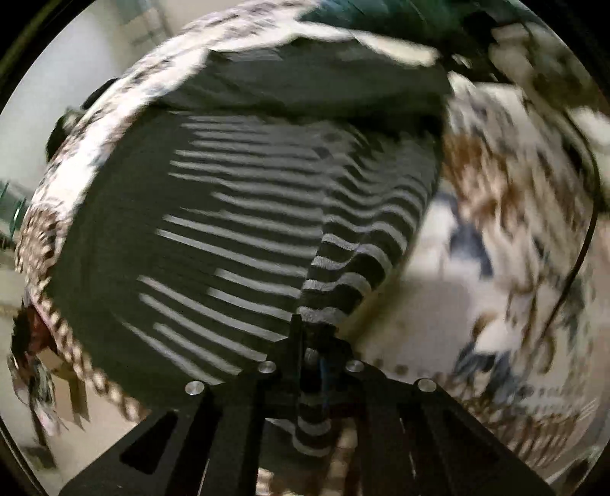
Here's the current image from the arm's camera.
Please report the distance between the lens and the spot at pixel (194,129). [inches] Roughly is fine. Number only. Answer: 10
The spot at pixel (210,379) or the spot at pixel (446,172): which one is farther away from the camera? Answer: spot at pixel (446,172)
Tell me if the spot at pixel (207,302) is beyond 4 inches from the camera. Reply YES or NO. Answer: YES
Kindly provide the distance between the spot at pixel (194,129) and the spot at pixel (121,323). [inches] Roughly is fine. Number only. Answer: 10
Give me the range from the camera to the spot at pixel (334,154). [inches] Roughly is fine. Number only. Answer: 8
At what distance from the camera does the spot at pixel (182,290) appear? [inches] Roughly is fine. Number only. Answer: 7
